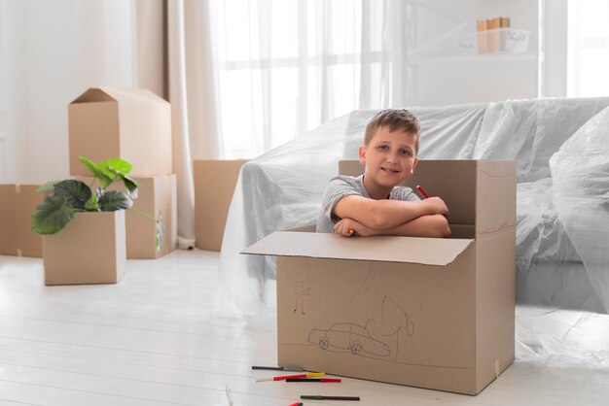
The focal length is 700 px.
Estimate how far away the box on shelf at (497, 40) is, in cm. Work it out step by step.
Endpoints: (456, 42), (529, 40)
Actual size ≈ 31.3 cm
Apparent size = √((529 − 456)² + (42 − 40)²) = 73 px
Distance = focal length × actual size / apparent size = 700 × 31.3 / 73 = 300.1 cm
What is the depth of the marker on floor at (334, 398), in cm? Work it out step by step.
Endpoints: (300, 397), (360, 398)
Actual size ≈ 12.1 cm
Apparent size = √((360 − 300)² + (398 − 397)²) = 60 px
Distance = focal length × actual size / apparent size = 700 × 12.1 / 60 = 141.2 cm
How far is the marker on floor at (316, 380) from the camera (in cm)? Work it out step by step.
Endpoints: (286, 379), (341, 380)
Actual size ≈ 11.7 cm
Apparent size = √((341 − 286)² + (380 − 379)²) = 55 px
Distance = focal length × actual size / apparent size = 700 × 11.7 / 55 = 148.9 cm
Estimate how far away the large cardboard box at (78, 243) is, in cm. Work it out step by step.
Endpoints: (42, 248), (126, 248)
Actual size ≈ 32.0 cm
Apparent size = 126 − 42 = 84 px
Distance = focal length × actual size / apparent size = 700 × 32.0 / 84 = 266.7 cm
